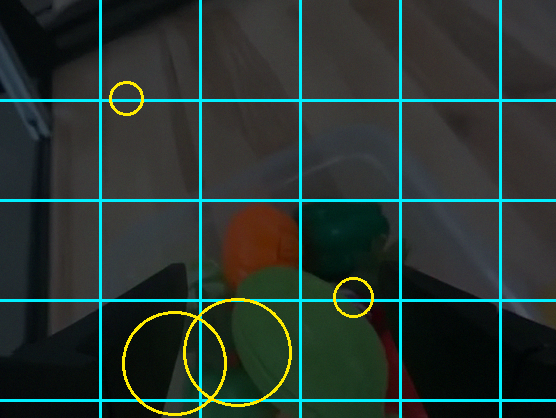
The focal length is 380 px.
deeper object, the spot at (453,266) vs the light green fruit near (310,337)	The spot at (453,266).
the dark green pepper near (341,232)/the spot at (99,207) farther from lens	The spot at (99,207).
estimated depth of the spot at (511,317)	7.3 cm.
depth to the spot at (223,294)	18.4 cm.
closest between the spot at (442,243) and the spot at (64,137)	The spot at (442,243).
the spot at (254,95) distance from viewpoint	32.8 cm.
